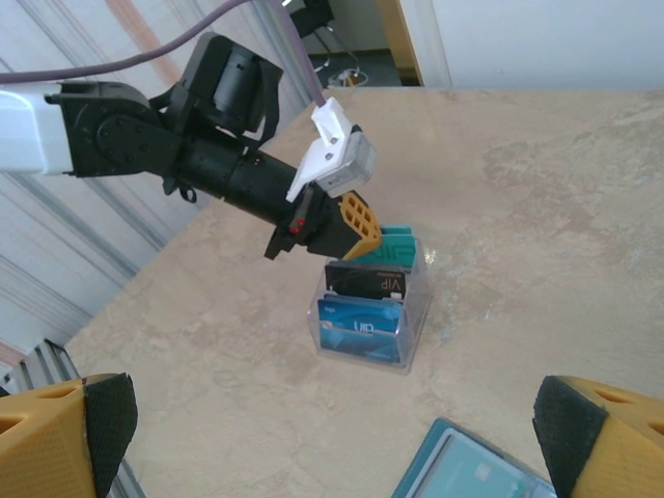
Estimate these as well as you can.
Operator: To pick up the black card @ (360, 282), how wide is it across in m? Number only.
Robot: 0.03
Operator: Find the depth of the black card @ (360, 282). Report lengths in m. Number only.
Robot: 0.41
